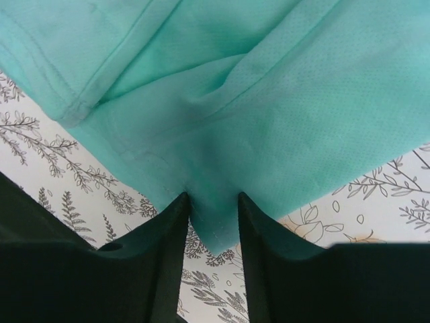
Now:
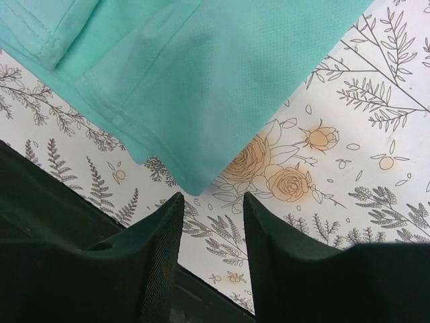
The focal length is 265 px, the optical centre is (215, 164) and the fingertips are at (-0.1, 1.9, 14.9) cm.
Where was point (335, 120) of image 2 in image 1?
[388, 234]
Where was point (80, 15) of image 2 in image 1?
[111, 75]
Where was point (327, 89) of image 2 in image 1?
[388, 203]
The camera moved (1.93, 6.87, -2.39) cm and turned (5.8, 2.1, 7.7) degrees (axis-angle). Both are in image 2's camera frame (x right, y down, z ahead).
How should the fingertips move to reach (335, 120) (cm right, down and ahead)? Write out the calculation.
Same point in image 1: (388, 234)
Lens distortion: small
Without the rotation = (388, 234) rotated by (-5.8, -2.1, -7.7) degrees = (389, 238)
Disparity in y = 238 - 120 = 118 px
Pixels from centre = 238 - 164 = 74 px
Depth = (focal length * move down - pixels from centre * move ahead) / disparity = (265 * 6.87 - 74 * (-2.39)) / 118 = (1820.55 - (-176.86)) / 118 = 1997.41 / 118 = 16.9 cm
Right of the camera = (x - centre x) * depth / focal length = (335 - 215) * 16.9 / 265 = 7.7 cm
Down from the camera = (y - centre y) * depth / focal length = (120 - 164) * 16.9 / 265 = -2.8 cm
From the fingertips = (right, down, depth) - fingertips = (7.7, -2.8, 16.9) - (-0.1, 1.9, 14.9) = (7.8, -4.7, 2.0) cm
Would the fingertips close on that exact spot? no
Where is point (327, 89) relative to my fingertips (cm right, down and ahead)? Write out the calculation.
Same point in image 1: (388, 203)
Lens distortion: small
Without the rotation = (388, 203) rotated by (-5.8, -2.1, -7.7) degrees = (382, 207)
Disparity in y = 207 - 89 = 118 px
Pixels from centre = 207 - 164 = 43 px
Depth = (focal length * move down - pixels from centre * move ahead) / disparity = (265 * 6.87 - 43 * (-2.39)) / 118 = (1820.55 - (-102.77)) / 118 = 1923.32 / 118 = 16.3 cm
Right of the camera = (x - centre x) * depth / focal length = (327 - 215) * 16.3 / 265 = 6.9 cm
Down from the camera = (y - centre y) * depth / focal length = (89 - 164) * 16.3 / 265 = -4.6 cm
From the fingertips = (right, down, depth) - fingertips = (6.9, -4.6, 16.3) - (-0.1, 1.9, 14.9) = (7.0, -6.5, 1.4) cm
Would the fingertips close on that exact spot? no
